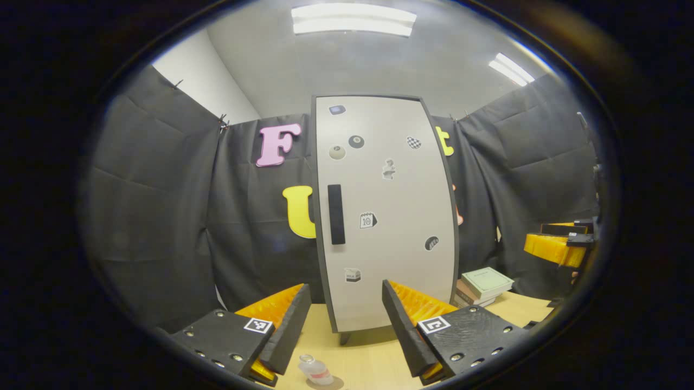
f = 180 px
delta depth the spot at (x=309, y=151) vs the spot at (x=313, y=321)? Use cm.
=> roughly 43.1 cm
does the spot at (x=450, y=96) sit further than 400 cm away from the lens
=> no
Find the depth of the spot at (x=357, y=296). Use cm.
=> roughly 38.8 cm
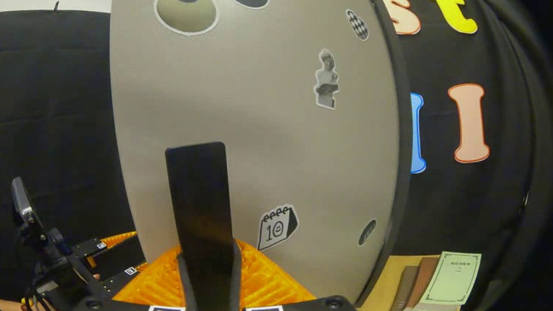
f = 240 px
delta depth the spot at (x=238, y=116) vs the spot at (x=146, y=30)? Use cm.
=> roughly 4.7 cm
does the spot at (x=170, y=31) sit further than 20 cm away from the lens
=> no
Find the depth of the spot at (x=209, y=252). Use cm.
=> roughly 11.6 cm
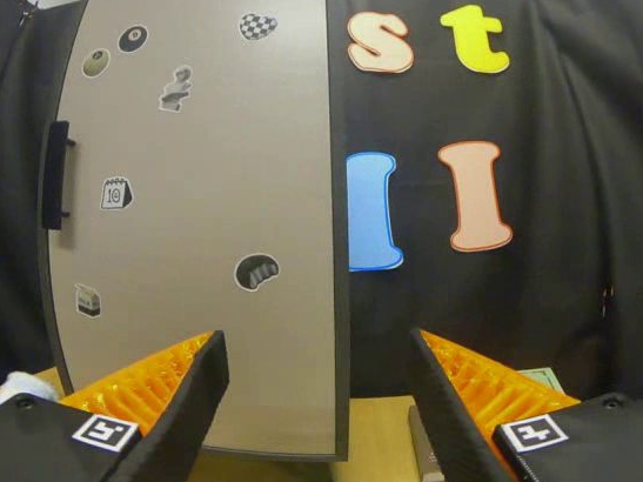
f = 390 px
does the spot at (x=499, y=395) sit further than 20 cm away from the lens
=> no
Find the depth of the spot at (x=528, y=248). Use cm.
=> roughly 84.0 cm
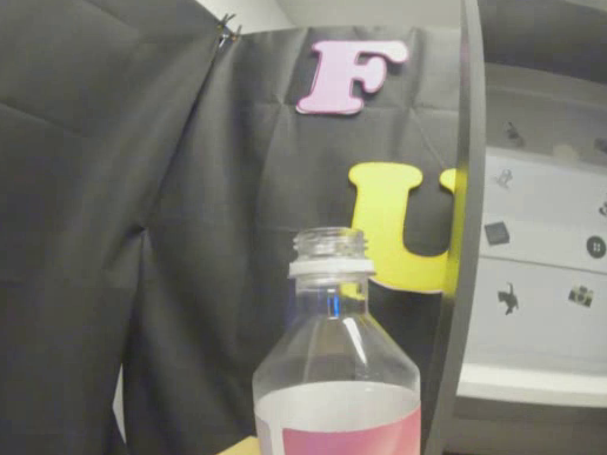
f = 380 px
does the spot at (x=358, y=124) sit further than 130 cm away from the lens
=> no
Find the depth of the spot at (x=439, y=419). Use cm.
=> roughly 26.0 cm
